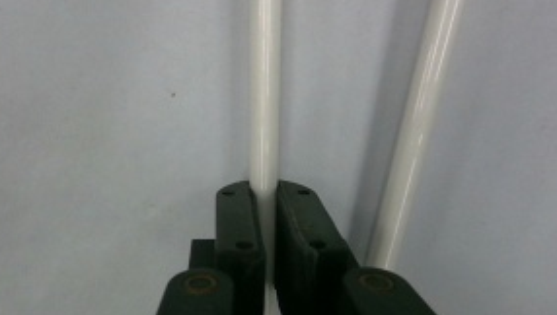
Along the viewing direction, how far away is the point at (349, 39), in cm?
11.2 cm or so.
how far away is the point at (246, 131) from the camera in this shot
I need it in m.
0.109 m.
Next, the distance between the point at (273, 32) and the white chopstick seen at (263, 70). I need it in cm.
Approximately 1.0 cm.
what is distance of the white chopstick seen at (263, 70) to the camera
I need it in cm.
Depth: 10.9 cm.
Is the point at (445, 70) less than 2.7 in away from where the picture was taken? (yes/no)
No
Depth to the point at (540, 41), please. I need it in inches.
It's roughly 4.6 in from the lens.
